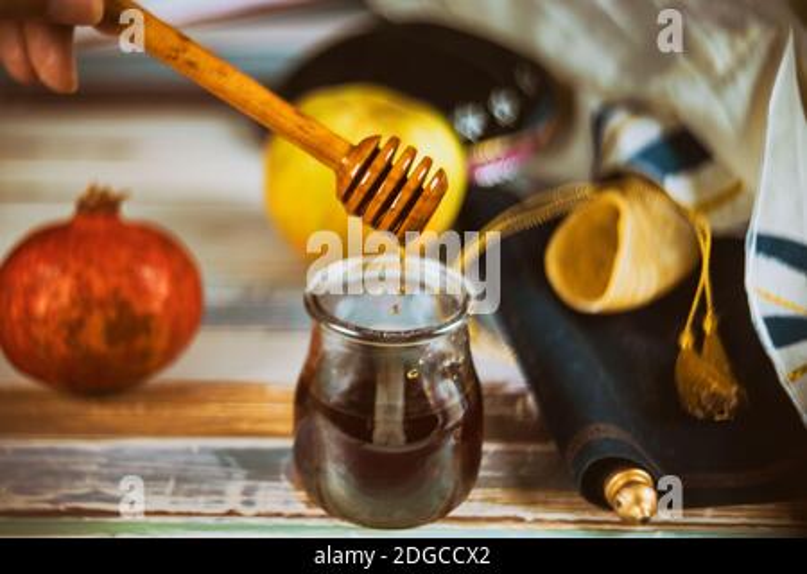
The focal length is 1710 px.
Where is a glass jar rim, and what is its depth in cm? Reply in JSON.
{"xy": [379, 264], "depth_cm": 60.0}
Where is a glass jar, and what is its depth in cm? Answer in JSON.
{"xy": [388, 393], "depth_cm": 56.2}
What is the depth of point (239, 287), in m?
0.67
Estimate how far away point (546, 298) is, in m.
0.64
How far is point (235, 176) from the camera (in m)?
0.73
